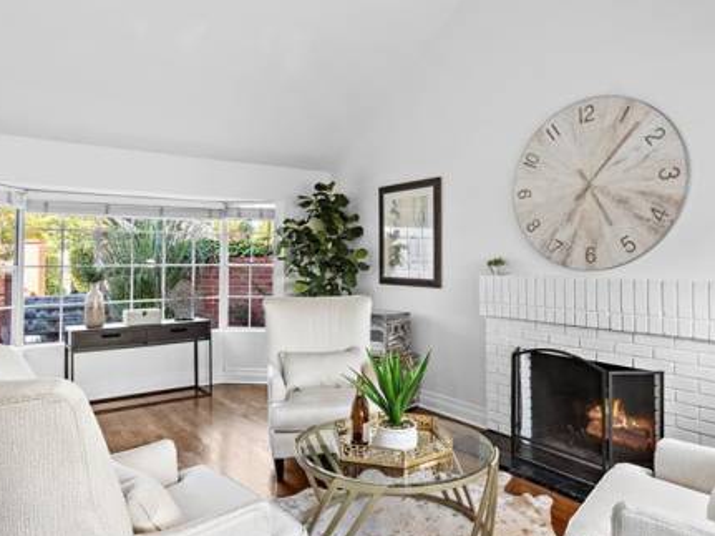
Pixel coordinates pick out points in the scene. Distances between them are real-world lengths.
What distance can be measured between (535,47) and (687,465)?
2.73 metres

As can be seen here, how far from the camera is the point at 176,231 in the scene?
18.1 ft

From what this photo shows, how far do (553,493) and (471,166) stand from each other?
7.50 feet

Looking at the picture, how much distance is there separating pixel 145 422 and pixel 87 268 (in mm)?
1586

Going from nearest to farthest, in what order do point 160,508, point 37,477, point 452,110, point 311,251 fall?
1. point 37,477
2. point 160,508
3. point 452,110
4. point 311,251

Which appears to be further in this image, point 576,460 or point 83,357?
point 83,357

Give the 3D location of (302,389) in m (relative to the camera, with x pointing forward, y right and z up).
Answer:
(3.41, -0.32, -0.72)

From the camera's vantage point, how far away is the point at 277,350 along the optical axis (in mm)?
3668

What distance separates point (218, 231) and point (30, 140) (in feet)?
6.03

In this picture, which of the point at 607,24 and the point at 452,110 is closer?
the point at 607,24

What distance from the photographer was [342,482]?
2.03 metres

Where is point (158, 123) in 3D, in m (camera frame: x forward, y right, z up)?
(4.51, -1.56, 1.14)

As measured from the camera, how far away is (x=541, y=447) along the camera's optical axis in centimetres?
356

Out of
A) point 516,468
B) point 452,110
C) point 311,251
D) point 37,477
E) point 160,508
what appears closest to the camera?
point 37,477

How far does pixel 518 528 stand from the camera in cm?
260

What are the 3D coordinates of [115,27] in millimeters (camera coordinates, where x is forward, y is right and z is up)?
(3600, -1520, 1520)

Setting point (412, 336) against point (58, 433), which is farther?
point (412, 336)

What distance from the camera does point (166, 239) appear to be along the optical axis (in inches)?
215

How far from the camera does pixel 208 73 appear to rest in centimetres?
418

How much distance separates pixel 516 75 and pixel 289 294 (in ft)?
9.48

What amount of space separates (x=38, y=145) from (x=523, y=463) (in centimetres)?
410

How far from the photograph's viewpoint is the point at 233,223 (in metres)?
5.70

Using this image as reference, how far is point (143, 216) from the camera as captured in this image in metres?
5.30
